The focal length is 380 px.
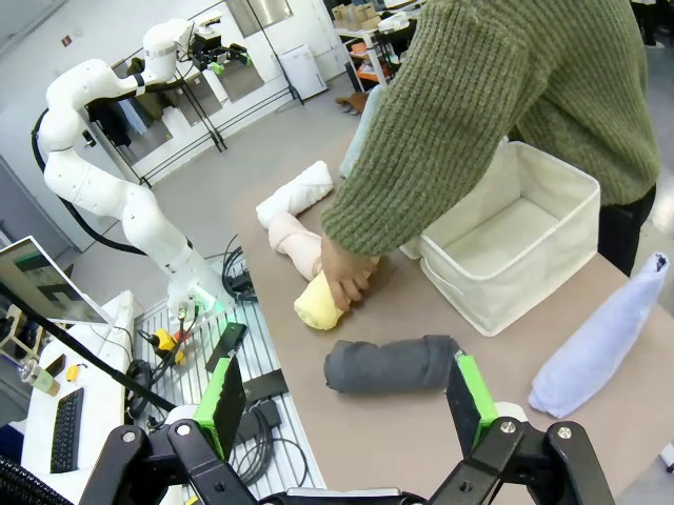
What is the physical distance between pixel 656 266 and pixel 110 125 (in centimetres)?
476.1

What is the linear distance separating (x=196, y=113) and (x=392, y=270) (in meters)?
4.076

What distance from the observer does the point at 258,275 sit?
2.913 feet

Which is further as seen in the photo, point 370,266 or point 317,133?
point 317,133

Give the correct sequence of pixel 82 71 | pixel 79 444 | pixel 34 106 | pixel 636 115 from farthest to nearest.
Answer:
pixel 34 106, pixel 79 444, pixel 82 71, pixel 636 115

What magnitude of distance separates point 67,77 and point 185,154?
378.6cm

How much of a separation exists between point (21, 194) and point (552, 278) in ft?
17.076

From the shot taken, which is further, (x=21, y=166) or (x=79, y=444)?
(x=21, y=166)

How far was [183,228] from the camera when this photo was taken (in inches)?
125.12

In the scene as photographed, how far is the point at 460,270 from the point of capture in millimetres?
507

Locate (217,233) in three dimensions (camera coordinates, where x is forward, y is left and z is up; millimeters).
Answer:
(2877, 936, 222)

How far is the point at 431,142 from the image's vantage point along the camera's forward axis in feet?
1.458

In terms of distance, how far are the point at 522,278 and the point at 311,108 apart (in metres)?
3.793

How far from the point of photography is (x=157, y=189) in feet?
13.687

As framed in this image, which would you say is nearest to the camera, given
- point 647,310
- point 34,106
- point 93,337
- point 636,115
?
point 647,310

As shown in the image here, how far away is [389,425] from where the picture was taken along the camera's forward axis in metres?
0.535

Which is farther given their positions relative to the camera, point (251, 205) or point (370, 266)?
point (251, 205)

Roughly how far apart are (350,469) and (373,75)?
3357 millimetres

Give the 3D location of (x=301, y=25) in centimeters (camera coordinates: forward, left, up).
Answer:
(375.2, 40.7, 267.6)

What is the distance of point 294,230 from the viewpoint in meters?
0.810

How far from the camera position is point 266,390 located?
32.11 inches

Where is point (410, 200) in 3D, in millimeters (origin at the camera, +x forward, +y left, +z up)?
(484, -94, 79)

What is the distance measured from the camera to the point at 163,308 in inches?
46.90
